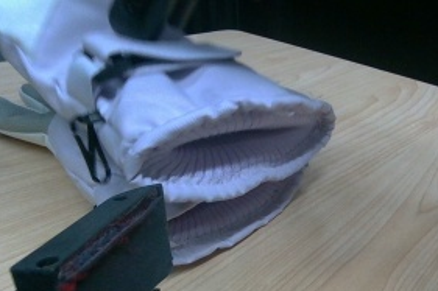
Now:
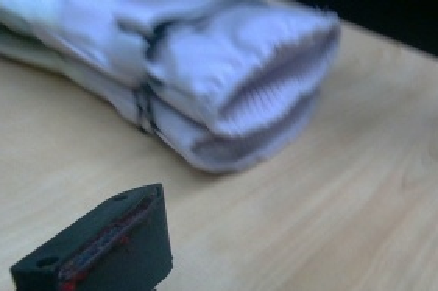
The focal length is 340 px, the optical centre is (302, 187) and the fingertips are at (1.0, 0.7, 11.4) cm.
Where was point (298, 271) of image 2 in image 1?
out of view
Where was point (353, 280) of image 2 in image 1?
out of view
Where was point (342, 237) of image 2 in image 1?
[359, 259]
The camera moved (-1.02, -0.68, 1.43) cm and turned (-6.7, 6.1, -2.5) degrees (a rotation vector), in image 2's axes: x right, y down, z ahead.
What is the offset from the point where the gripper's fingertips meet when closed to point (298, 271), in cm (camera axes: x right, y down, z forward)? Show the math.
In image 1: out of view, so can't triangulate
Depth: about 14.6 cm
Right of the camera = (x - centre x) * depth / focal length = (298 - 302) * 14.6 / 340 = -0.2 cm
Down from the camera = (y - centre y) * depth / focal length = (271 - 187) * 14.6 / 340 = 3.6 cm
From the fingertips = (right, down, depth) - fingertips = (-0.2, 3.6, 14.6) - (1.0, 0.7, 11.4) = (-1.2, 2.9, 3.2) cm
Would the fingertips close on that exact spot? no
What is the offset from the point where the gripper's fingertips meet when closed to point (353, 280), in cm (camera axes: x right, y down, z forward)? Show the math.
In image 1: out of view, so can't triangulate
Depth: about 14.7 cm
Right of the camera = (x - centre x) * depth / focal length = (353 - 302) * 14.7 / 340 = 2.2 cm
Down from the camera = (y - centre y) * depth / focal length = (280 - 187) * 14.7 / 340 = 4.0 cm
From the fingertips = (right, down, depth) - fingertips = (2.2, 4.0, 14.7) - (1.0, 0.7, 11.4) = (1.2, 3.3, 3.3) cm
Would the fingertips close on that exact spot? no
